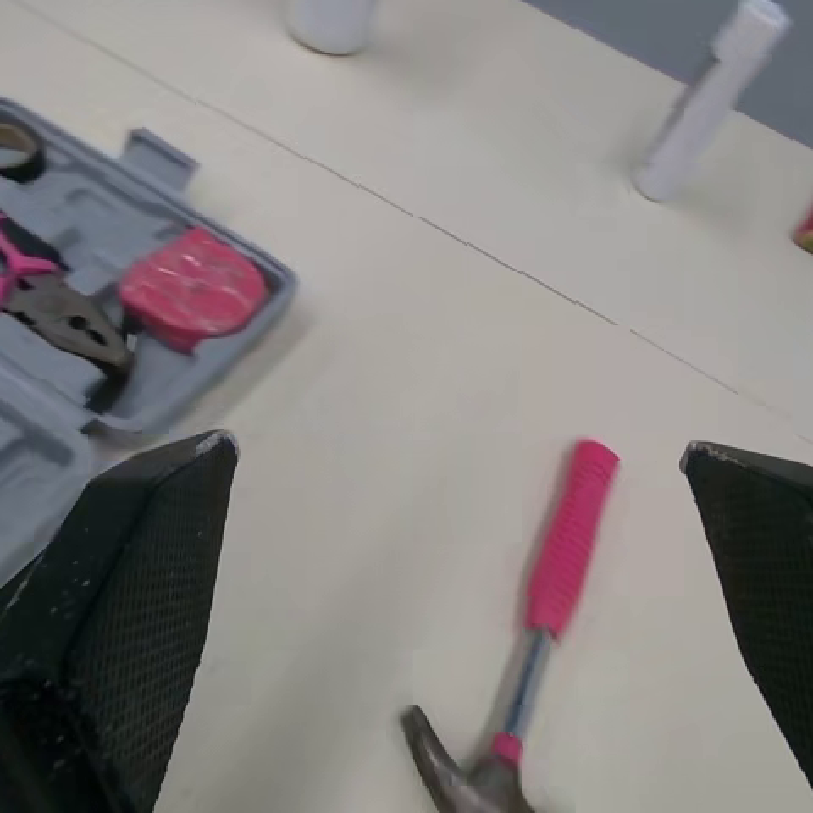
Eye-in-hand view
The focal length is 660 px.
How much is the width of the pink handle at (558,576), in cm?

2.0cm.

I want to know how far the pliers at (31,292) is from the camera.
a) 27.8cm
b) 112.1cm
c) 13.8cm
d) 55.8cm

a) 27.8cm

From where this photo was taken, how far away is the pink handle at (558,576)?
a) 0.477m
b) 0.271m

b) 0.271m

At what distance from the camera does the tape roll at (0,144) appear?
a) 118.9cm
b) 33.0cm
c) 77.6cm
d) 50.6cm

b) 33.0cm

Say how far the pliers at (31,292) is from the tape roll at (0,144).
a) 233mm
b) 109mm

b) 109mm

